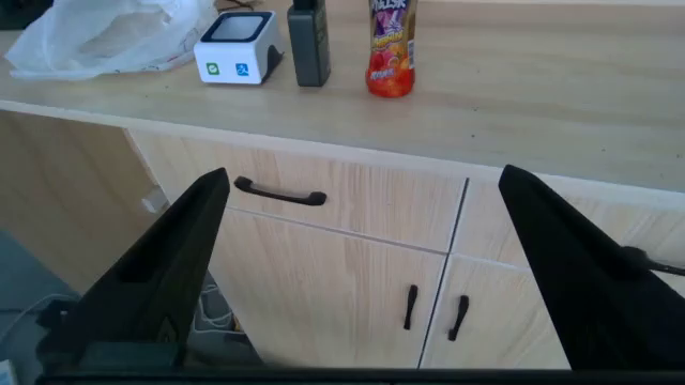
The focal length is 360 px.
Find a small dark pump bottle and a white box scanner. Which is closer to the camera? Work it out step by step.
Small dark pump bottle: pixel (307, 26), depth ~ 42.3 cm
White box scanner: pixel (239, 49), depth ~ 47.4 cm
Depths: 42.3 < 47.4
Answer: small dark pump bottle
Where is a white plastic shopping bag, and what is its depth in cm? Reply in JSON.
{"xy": [93, 37], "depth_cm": 66.5}
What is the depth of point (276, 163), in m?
0.43
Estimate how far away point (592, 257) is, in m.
0.09
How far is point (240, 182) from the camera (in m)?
0.48
